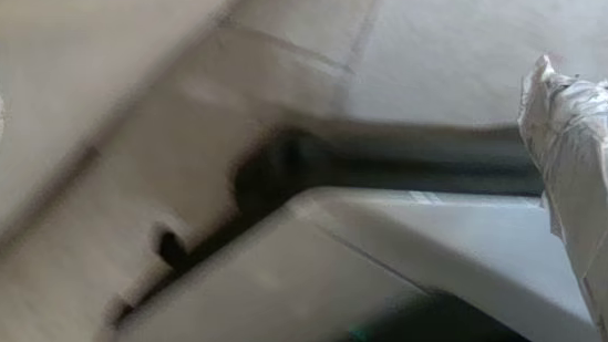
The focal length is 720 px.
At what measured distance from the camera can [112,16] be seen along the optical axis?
0.705 ft

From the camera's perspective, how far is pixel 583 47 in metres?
0.613

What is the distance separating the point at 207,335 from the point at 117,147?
32.2cm

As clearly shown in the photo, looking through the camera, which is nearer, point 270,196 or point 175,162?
point 270,196

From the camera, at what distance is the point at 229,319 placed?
0.497 meters

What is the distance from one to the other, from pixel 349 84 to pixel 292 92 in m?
0.055

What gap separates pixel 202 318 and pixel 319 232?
0.119 metres

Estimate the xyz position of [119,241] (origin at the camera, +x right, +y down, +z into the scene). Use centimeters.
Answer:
(-22.1, 8.4, 82.9)

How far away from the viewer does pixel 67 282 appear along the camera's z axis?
34.77 inches

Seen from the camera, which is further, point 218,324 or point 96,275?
point 96,275

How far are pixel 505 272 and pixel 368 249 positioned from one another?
7.9 cm

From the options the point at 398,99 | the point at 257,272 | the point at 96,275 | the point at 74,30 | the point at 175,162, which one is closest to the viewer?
the point at 74,30

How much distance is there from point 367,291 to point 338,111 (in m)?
0.265

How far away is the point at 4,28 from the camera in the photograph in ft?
0.594

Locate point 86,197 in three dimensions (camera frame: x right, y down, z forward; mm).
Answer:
(-254, 32, 807)

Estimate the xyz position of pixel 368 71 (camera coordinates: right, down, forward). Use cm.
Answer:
(5.6, -9.2, 66.2)

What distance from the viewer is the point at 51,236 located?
0.849m

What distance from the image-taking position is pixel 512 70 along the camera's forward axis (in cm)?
63.7

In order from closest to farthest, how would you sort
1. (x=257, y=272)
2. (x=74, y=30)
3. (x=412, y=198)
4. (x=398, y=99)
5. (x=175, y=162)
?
1. (x=74, y=30)
2. (x=412, y=198)
3. (x=257, y=272)
4. (x=398, y=99)
5. (x=175, y=162)

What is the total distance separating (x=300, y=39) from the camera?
662 mm

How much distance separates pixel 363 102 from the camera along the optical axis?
67.8 centimetres

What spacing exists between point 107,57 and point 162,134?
0.510 m

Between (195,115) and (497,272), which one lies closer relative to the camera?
(497,272)
